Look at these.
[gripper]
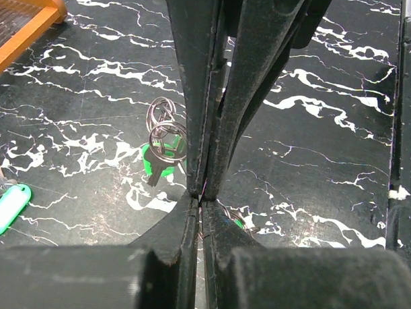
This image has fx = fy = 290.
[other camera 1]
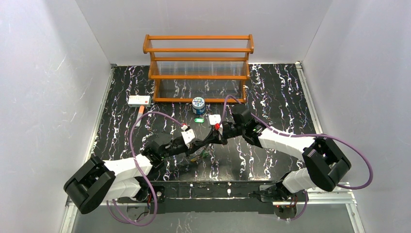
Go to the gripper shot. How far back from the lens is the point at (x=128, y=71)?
33.5 centimetres.
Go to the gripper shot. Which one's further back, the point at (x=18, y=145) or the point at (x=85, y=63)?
The point at (x=85, y=63).
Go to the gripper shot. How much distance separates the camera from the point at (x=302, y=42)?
13.5 centimetres.
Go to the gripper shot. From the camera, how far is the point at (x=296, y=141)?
28.1 centimetres.
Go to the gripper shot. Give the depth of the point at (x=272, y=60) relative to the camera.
9.3 centimetres.
